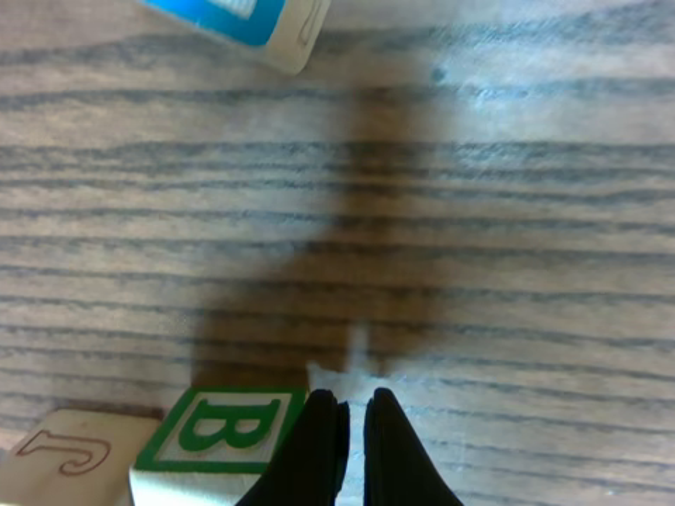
I'd like the distance from the camera to the green-B cube at 220,429.
A: 0.157m B: 0.263m C: 0.093m

C

Estimate the distance between the camera and the cream cube at 65,453.
A: 0.101m B: 0.259m C: 0.161m

A

From the camera's point of view, is point 176,214 or point 17,436 farther away?
A: point 176,214 B: point 17,436

B

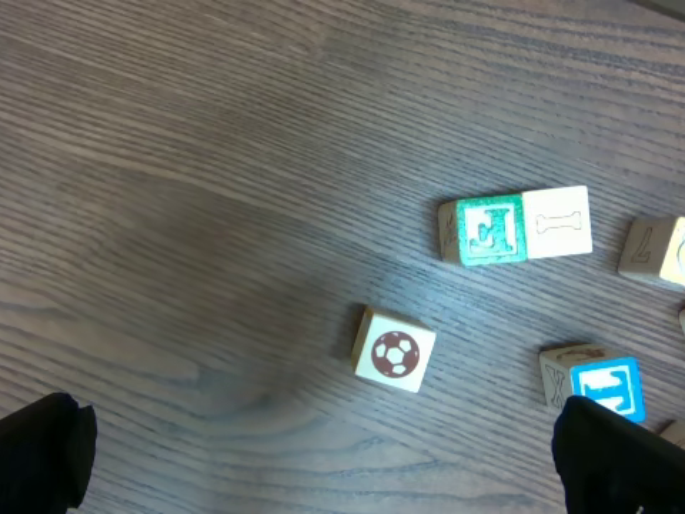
I'd like the distance from the camera to point 143,331.
A: 0.151m B: 0.365m C: 0.568m D: 0.235m

D

Estimate the distance between the camera and the soccer-ball cube at 391,351.
A: 0.213m B: 0.314m

A

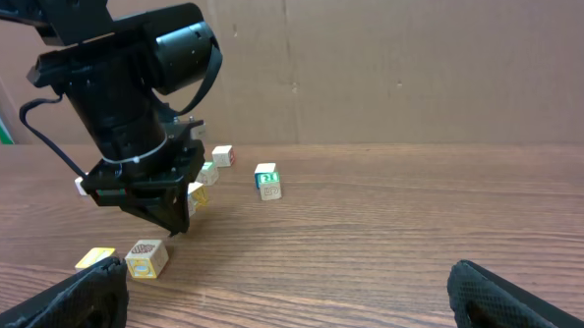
I'd like the distance from the camera to the green-topped cube at 267,181.
A: 2.055m B: 1.258m C: 0.770m D: 0.472m

D

Estimate the distance between the camera and point 335,24.
A: 0.538m B: 0.377m

A

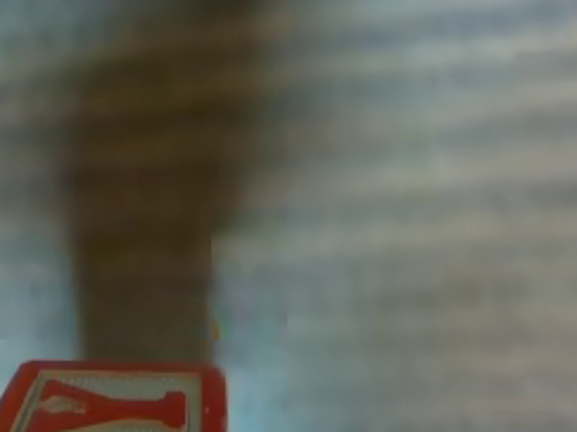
I'd like the distance from the camera to point 549,369.
A: 0.137m B: 0.707m C: 0.409m D: 0.237m

A

Estimate the distance between the camera and point 41,388.
A: 0.060m B: 0.094m C: 0.038m

B

